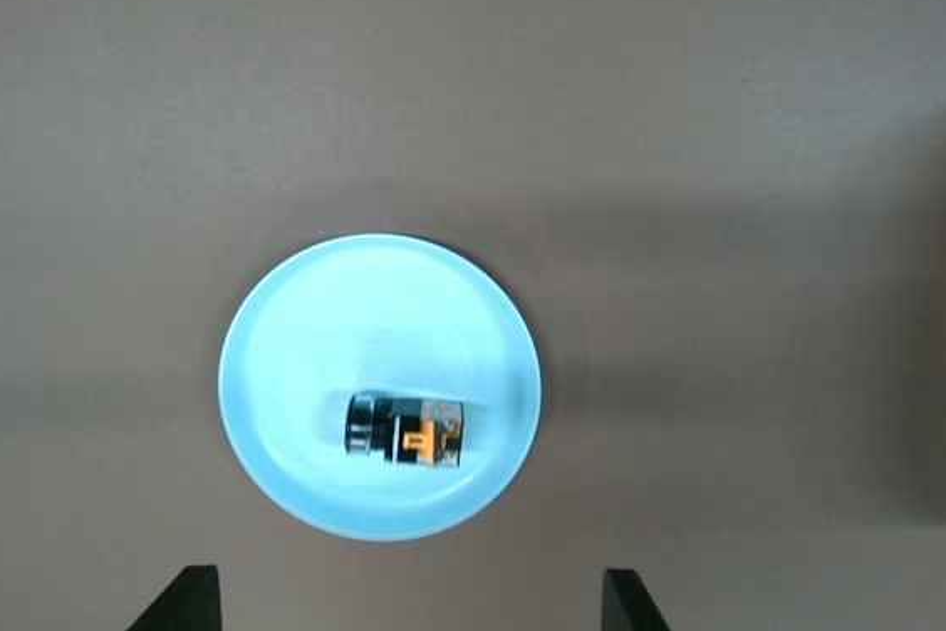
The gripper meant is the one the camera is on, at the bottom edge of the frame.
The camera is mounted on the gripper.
1. How far to the left or right of where the gripper is pointing is the blue plate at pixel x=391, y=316? Answer in a sentence.
The lateral move that lines the hand up with the blue plate is 0.025 m left.
2. The blue plate: how far in front of the fingers, along the direction the hand points? Answer in a sentence.
The gripper's remaining advance to be level with the blue plate is 0.219 m.
3. How far above or below the gripper's pointing line does the blue plate sit in the in-hand camera? Answer in a sentence.
Seen from the wrist camera, the blue plate sits off the gripper axis vertically, at 0.067 m up.
